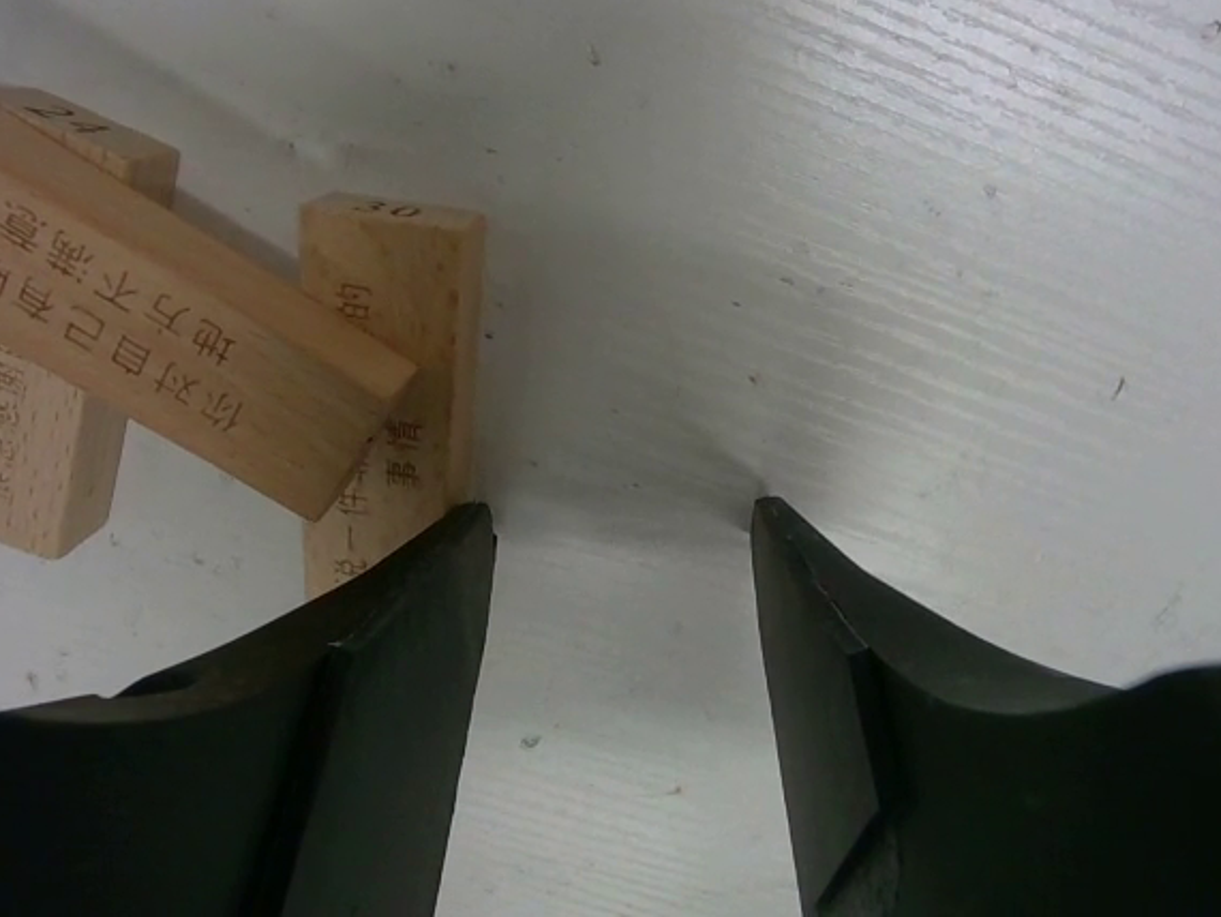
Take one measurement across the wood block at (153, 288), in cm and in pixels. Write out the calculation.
Actual size ≈ 2.7 cm
Edges: (90, 392), (191, 228)
Size in pixels = √((191 - 90)² + (392 - 228)²) = 193 px
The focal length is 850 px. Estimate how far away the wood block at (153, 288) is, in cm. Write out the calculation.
Distance = focal length · actual size / size in pixels = 850 · 2.7 / 193 = 11.9 cm
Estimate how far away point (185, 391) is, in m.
0.115
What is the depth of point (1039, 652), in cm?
15.9
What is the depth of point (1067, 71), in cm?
12.1
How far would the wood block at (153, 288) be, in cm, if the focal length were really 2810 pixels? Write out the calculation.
Distance = focal length · actual size / size in pixels = 2810 · 2.7 / 193 = 39.3 cm
